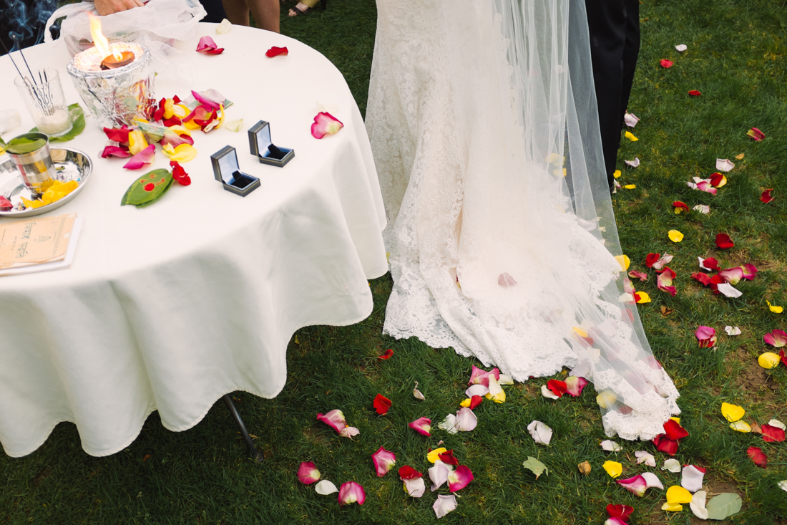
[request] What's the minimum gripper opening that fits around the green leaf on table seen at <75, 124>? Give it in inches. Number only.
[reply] 2.2
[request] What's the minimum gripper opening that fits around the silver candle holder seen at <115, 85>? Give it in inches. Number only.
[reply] 6.4
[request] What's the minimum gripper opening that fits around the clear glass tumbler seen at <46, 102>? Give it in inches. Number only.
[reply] 2.7
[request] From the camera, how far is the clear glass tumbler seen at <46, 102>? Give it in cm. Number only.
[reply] 136.0
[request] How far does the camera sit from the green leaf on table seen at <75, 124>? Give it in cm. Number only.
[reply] 141.5
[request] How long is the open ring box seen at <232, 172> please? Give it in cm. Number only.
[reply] 8.9
